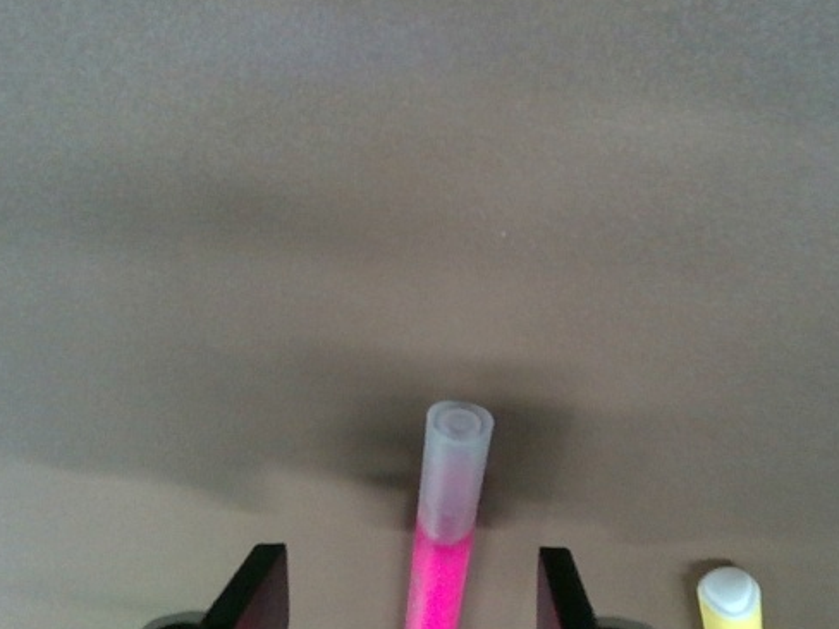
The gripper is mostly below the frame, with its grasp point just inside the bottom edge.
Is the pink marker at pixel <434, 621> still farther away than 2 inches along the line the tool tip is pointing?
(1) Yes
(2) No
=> 2
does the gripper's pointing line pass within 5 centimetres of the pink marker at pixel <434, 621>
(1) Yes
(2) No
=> 1
